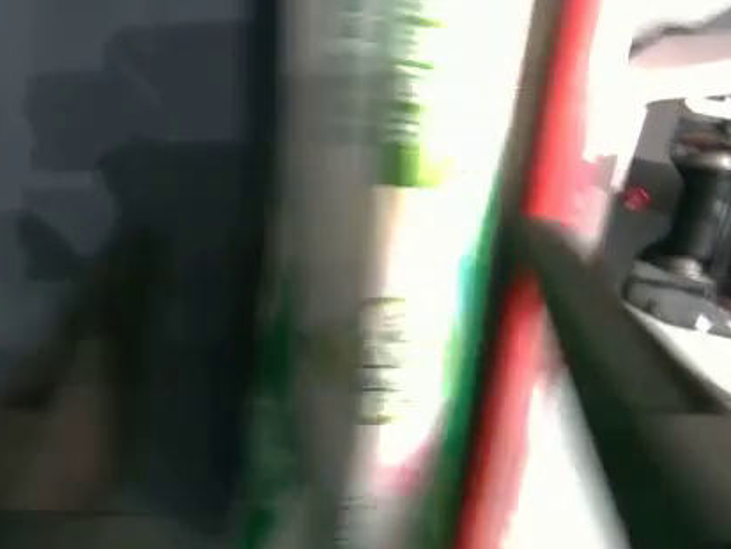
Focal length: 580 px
Quick one: depth of the point at (x=170, y=211)? (in m) Tell me briefly.
0.139 m from the camera.
In the actual world, the point at (x=202, y=146) is how far from the point at (x=170, y=211)? (in m) Answer in a sentence.
My estimate is 0.018 m.
How far from the camera would you say the point at (x=202, y=146) is? (in m) Answer in a sentence.
The camera is 0.136 m from the point at (x=202, y=146).
Are the camera and the point at (x=98, y=248) separated by more than 0.2 m? True or false?
False.
the depth at the point at (x=239, y=41)? (in m) Tell me briefly.
Roughly 0.133 m.
